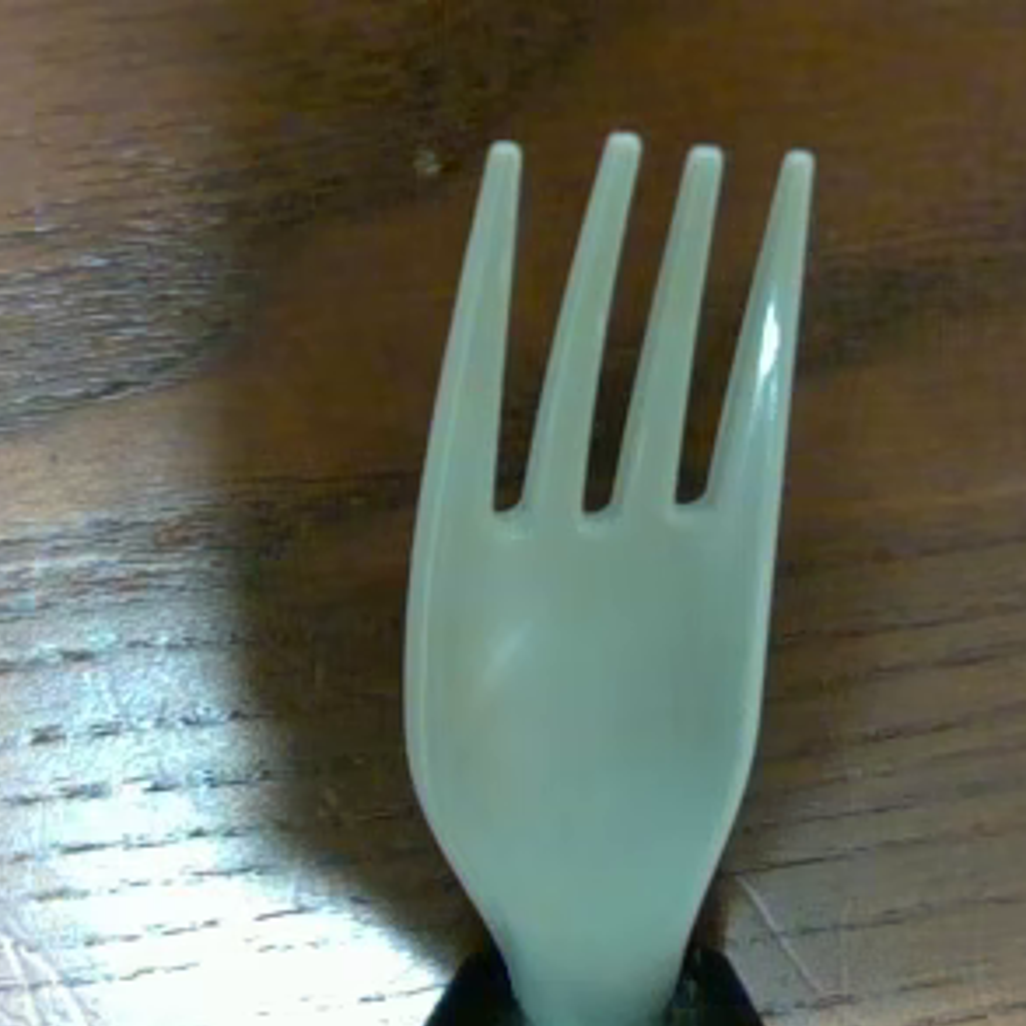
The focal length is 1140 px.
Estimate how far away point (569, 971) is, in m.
0.093
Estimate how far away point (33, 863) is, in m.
0.092
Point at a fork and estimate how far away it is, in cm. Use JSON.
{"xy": [583, 611], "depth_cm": 8.2}
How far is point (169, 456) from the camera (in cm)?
8.0
